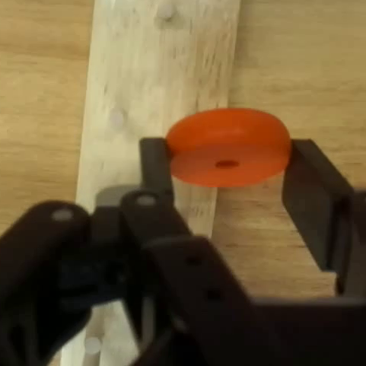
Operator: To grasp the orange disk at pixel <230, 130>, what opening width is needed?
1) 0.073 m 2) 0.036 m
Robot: 2)
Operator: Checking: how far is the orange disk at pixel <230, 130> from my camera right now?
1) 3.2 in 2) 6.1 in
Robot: 2)
